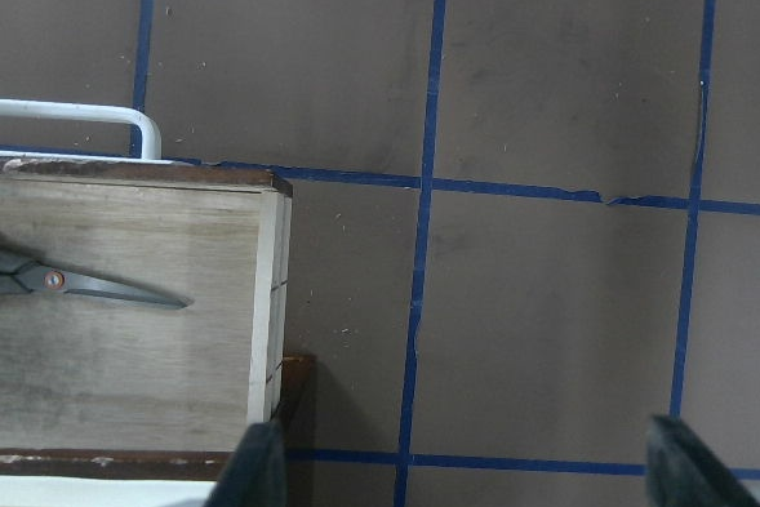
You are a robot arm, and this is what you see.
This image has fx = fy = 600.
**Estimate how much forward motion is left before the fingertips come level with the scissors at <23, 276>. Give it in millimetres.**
205 mm

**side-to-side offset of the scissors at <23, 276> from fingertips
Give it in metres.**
Left: 0.25 m

